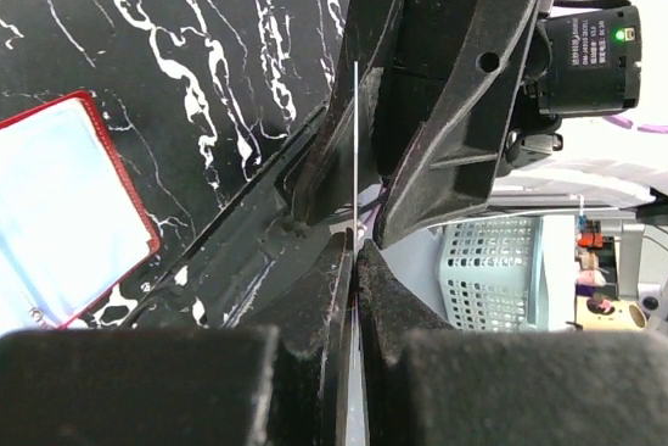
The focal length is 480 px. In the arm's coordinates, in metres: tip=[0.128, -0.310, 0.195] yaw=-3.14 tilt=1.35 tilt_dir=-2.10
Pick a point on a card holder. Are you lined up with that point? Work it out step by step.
Card holder: at (67, 227)
Spot straight below the gripper: (13, 245)
Gap right in the image: about 0.025 m
Gap up in the image: about 0.009 m
Image right, in the arm's axes = (cos(yaw), sin(yaw)) = (cos(-3.14), sin(-3.14)) = (-1.000, -0.002)
Image up, in the arm's axes = (-sin(yaw), cos(yaw)) = (0.002, -1.000)
Move = gap right * image right + gap up * image up = 0.025 * (-1.000, -0.002) + 0.009 * (0.002, -1.000) = (-0.025, -0.009) m
New position = tip + move = (0.128, -0.310) + (-0.025, -0.009) = (0.103, -0.319) m
Length of the move = sqrt((-0.025)^2 + (-0.009)^2) = 0.027 m
Lined up (within 0.02 m)? 0.027 >= 0.02, so no
